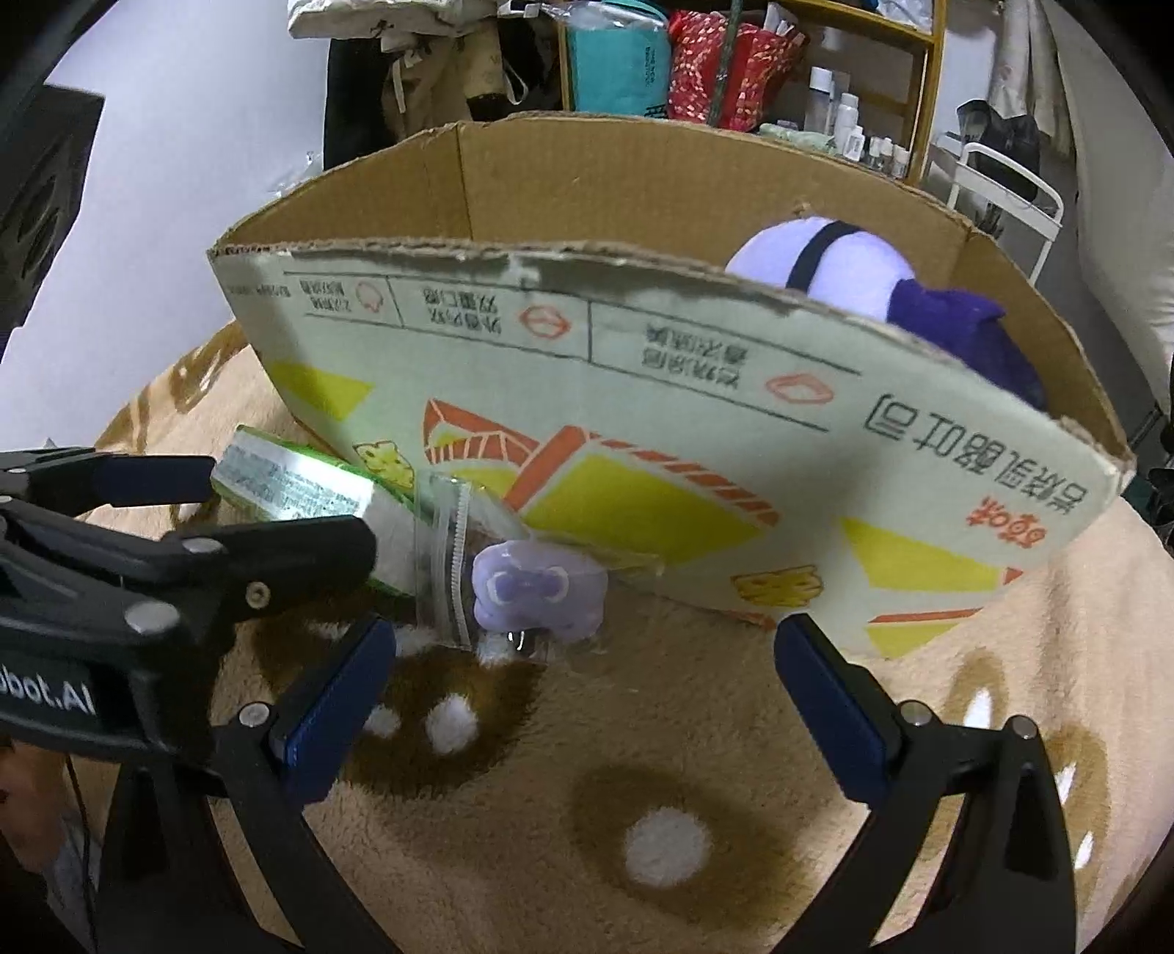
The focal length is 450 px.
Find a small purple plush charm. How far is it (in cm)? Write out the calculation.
Location: (527, 584)
Endpoints: (472, 580), (604, 598)
Span in pixels = √((604 - 472)² + (598 - 580)²) = 133 px
Real span ≈ 3.9 cm
Depth = focal length · real span / span in pixels = 450 · 3.9 / 133 = 13.2 cm
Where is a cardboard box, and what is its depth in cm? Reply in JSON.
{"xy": [511, 306], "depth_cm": 7.0}
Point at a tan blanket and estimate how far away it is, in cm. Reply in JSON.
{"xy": [654, 800], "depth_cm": 11.0}
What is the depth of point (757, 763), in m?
0.114
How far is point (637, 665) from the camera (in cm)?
13.5
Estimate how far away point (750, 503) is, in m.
0.090
